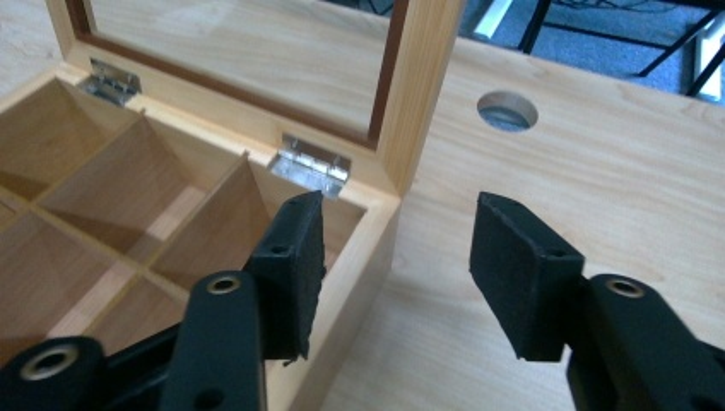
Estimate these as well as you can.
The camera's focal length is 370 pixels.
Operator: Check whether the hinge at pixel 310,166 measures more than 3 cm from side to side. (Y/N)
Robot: N
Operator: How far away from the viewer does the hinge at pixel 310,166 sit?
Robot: 180 mm
